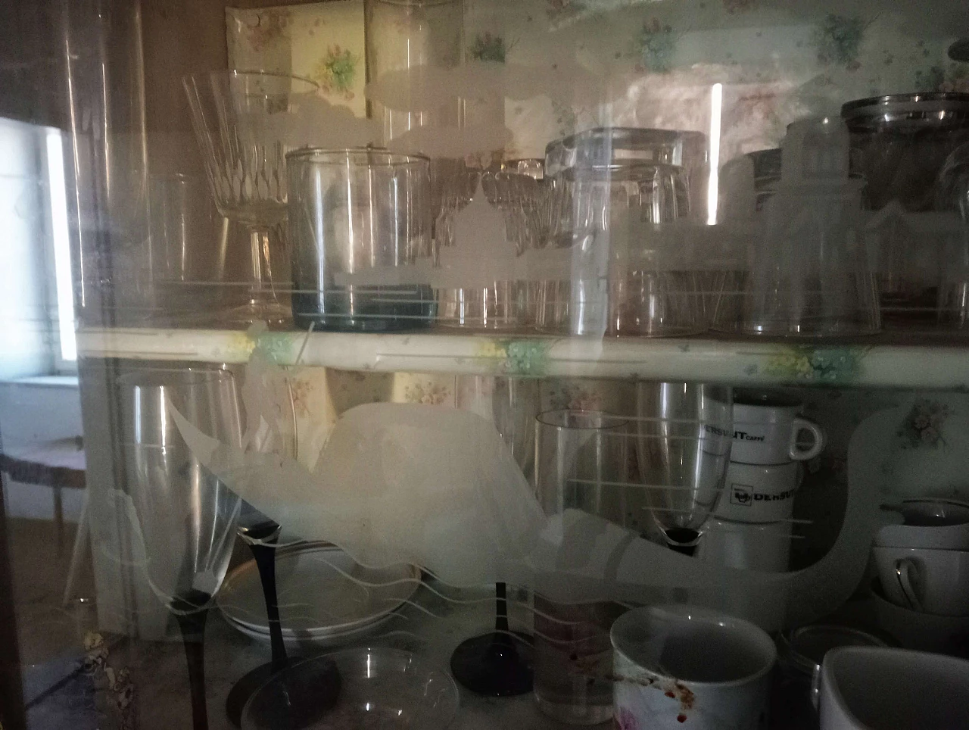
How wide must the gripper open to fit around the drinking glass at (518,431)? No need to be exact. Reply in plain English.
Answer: Best guess: 64mm.
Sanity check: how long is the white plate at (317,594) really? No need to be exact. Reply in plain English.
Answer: Estimated 129mm.
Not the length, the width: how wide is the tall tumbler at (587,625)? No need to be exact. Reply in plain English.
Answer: 62mm
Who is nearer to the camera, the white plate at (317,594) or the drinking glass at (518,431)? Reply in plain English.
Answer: The drinking glass is in front.
